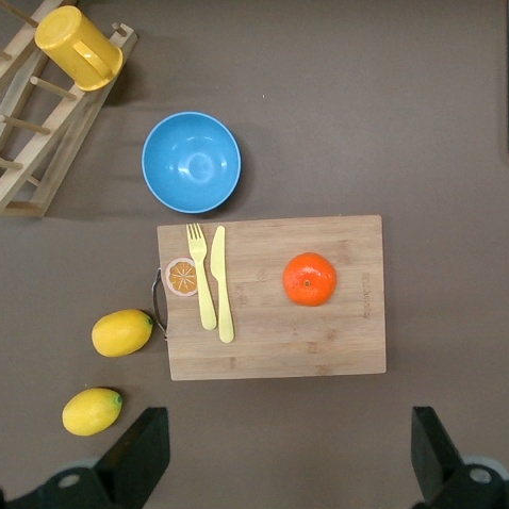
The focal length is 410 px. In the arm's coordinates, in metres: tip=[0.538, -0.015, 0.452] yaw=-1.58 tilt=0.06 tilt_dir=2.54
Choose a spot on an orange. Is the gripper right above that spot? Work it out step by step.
Orange: pixel (310, 279)
Where the gripper would land: (320, 264)
Gap right in the image ≈ -0.014 m
Gap up in the image ≈ -0.017 m
Image right, in the arm's axes = (cos(yaw), sin(yaw)) = (cos(-1.58), sin(-1.58)) = (-0.009, -1.000)
Image up, in the arm's axes = (-sin(yaw), cos(yaw)) = (1.000, -0.009)
Move = gap right × image right + gap up × image up = -0.014 × (-0.009, -1.000) + (-0.017) × (1.000, -0.009) = (-0.017, 0.014) m
Target = tip + move = (0.538, -0.015) + (-0.017, 0.014) = (0.521, -0.001) m
Length of the move = √((-0.017)² + 0.014²) = 0.022 m
Lined up (within 0.02 m)? 0.022 ≥ 0.02, so no
